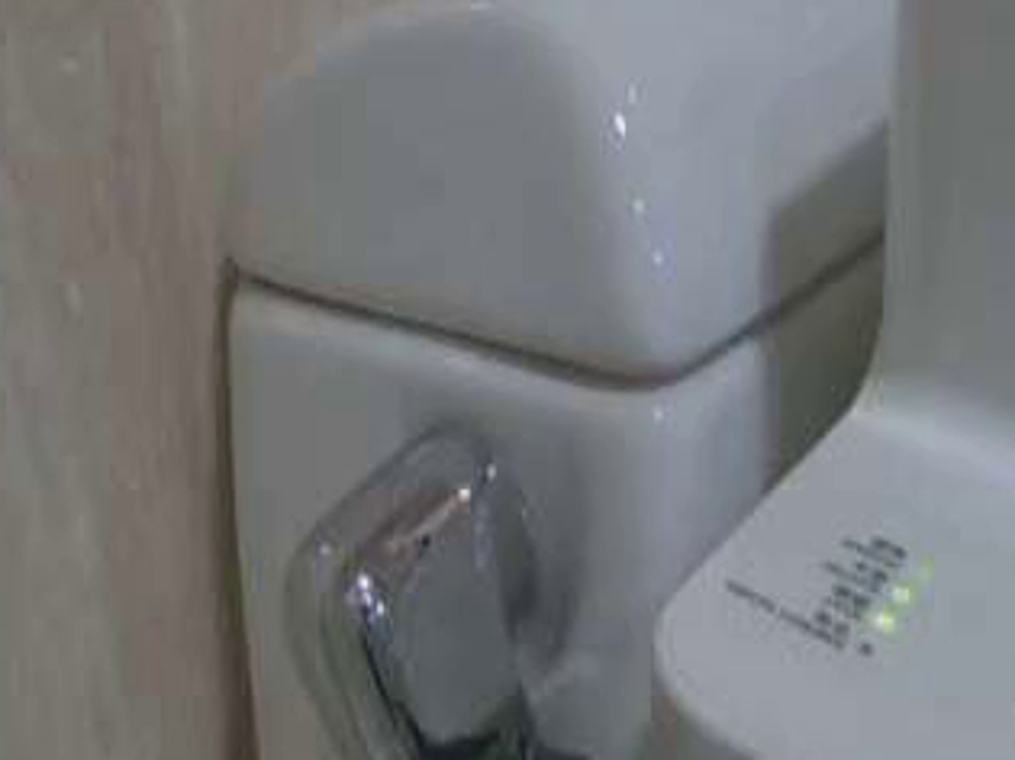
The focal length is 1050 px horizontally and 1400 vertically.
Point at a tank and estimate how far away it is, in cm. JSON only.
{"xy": [559, 214], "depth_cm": 20.9}
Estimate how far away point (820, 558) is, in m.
0.173
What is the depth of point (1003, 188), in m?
0.179
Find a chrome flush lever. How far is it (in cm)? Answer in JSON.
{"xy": [410, 584], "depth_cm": 20.4}
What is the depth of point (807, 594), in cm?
16.7
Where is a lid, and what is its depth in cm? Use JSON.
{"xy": [594, 162], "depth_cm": 20.3}
